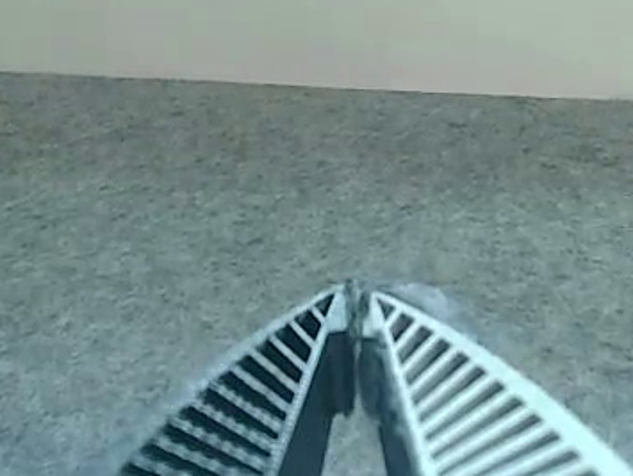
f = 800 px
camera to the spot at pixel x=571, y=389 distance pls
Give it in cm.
roughly 27.9 cm
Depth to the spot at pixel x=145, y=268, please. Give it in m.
roughly 0.359 m
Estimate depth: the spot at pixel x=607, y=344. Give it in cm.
roughly 29.3 cm
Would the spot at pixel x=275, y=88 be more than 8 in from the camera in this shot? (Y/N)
Y
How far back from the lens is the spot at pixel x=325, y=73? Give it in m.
roughly 0.486 m
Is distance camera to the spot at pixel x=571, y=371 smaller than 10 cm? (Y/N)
N
